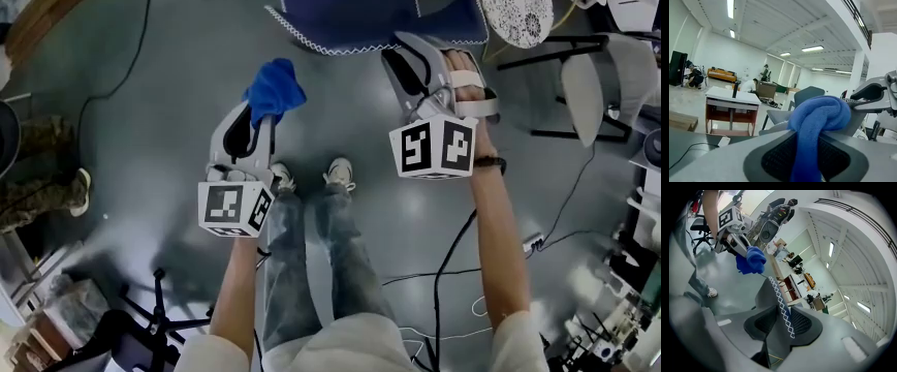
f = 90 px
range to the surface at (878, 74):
6.9 ft
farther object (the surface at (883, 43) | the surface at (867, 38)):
The surface at (867, 38)
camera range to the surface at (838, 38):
7.8 ft
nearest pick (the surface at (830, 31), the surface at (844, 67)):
The surface at (830, 31)
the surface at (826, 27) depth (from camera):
6.9 ft
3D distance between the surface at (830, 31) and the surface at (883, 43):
7.5 ft
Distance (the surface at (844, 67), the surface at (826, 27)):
11.0 ft
